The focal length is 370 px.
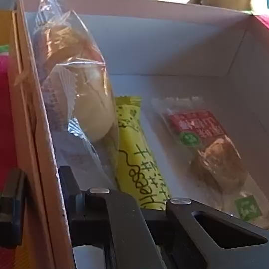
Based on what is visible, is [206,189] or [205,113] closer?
[206,189]

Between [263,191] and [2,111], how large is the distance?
177 millimetres

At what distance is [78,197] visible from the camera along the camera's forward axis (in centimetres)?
10.3

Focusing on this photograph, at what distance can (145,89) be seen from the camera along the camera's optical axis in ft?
0.92

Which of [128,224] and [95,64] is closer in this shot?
[128,224]

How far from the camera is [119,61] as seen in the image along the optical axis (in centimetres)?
27.9

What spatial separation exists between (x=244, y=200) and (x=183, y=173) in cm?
4.3

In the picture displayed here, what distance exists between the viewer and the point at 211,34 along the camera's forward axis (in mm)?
293

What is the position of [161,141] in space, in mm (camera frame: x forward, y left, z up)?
(245, -18, -5)

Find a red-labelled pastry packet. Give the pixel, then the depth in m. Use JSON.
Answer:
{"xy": [211, 150], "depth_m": 0.244}

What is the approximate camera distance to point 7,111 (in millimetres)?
226

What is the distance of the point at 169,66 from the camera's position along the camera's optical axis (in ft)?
0.98

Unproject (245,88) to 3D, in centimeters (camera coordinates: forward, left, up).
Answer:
(30.2, -9.5, 3.5)

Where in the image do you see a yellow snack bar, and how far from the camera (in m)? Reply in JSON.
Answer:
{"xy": [140, 156], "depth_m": 0.210}

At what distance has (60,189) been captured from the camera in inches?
4.13

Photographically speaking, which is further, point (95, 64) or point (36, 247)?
point (95, 64)

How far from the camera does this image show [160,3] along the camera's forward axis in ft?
0.86

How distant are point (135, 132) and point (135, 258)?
0.504 ft

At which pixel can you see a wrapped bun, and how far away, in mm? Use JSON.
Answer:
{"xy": [75, 85], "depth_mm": 168}
